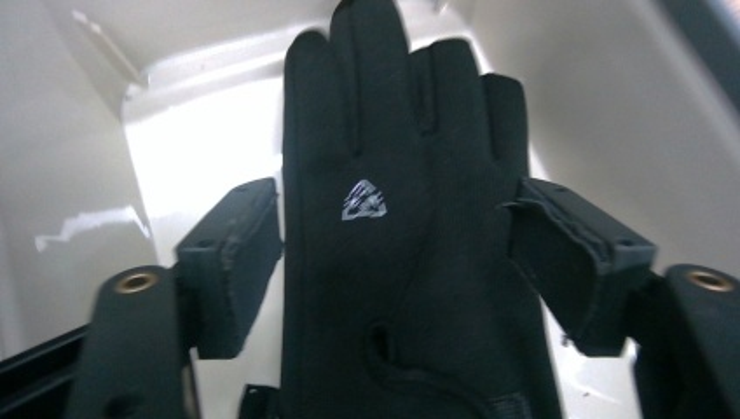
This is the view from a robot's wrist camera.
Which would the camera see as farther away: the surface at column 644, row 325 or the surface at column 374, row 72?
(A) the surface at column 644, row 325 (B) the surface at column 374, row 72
B

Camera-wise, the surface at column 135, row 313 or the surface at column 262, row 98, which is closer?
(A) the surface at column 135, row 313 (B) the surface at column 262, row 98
A

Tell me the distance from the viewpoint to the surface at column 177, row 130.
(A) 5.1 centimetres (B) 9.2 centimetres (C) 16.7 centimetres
C

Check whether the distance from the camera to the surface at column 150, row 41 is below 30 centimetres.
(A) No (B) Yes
B

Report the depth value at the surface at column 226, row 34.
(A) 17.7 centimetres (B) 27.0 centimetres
A

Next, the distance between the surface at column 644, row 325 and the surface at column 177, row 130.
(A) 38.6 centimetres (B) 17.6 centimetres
B

